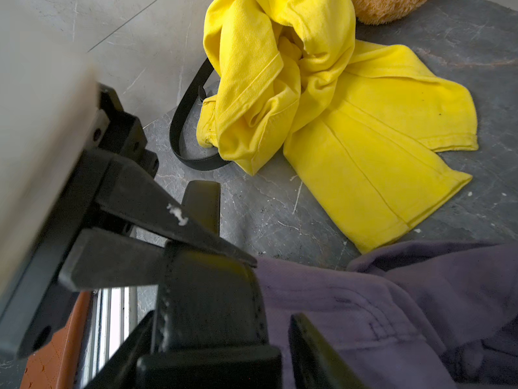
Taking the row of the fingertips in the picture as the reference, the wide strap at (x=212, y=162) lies above it.
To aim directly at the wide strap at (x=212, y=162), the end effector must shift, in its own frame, down.
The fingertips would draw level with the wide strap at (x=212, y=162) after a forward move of 33 cm.
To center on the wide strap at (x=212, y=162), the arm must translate left.
